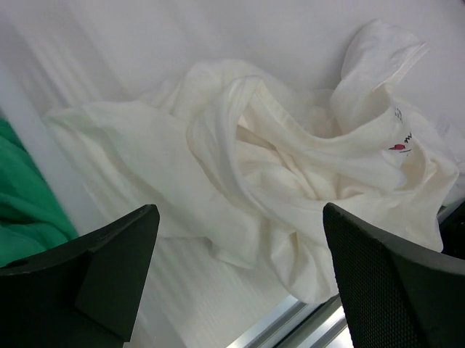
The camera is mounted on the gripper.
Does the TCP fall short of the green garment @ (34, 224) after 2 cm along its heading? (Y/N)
N
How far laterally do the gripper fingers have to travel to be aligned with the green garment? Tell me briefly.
It comes to 12.9 cm left.
